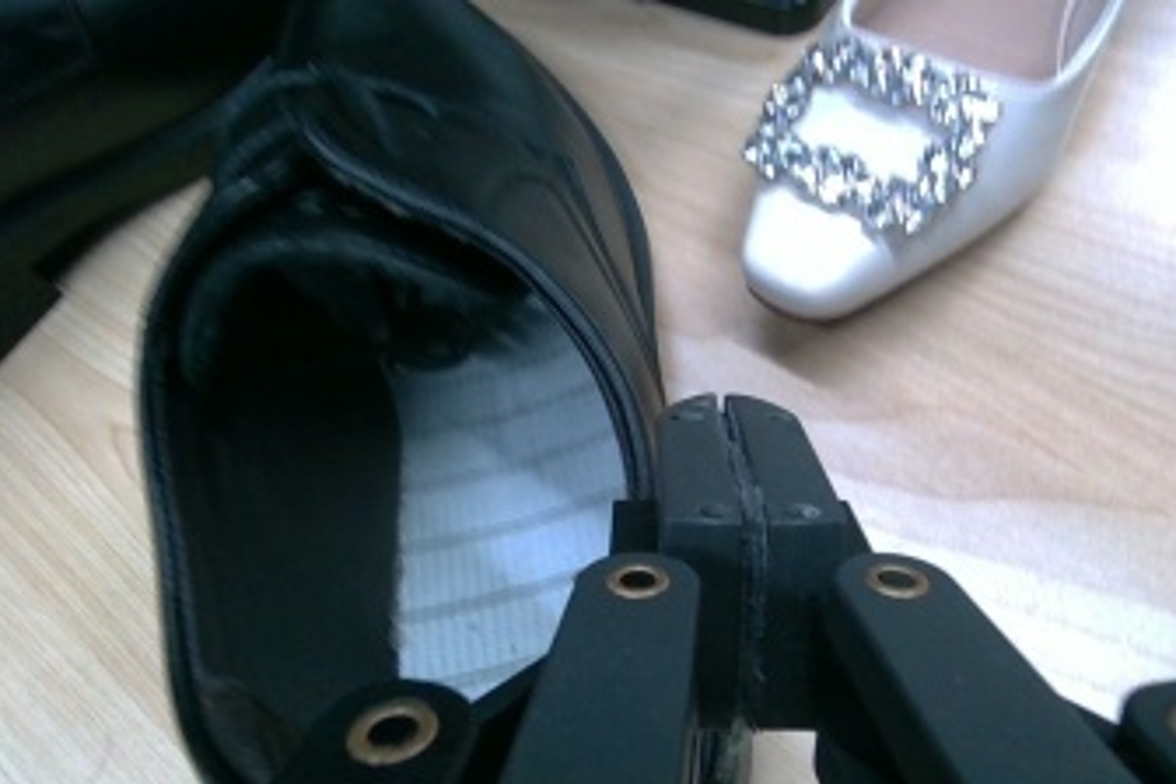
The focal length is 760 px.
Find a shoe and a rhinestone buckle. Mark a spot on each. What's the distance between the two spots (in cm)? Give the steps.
Shoe: pixel (904, 145), depth ≈ 18.3 cm
Rhinestone buckle: pixel (890, 75), depth ≈ 18.7 cm
Offset in the image plane ≈ 1.9 cm
Depth offset = 18.7 − 18.3 = 0.4 cm
Distance = √(offset in the image plane² + depth offset²) = √(1.9² + 0.4²) = 1.9 cm
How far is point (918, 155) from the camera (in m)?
0.181
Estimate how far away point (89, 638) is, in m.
0.207
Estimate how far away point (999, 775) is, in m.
0.050
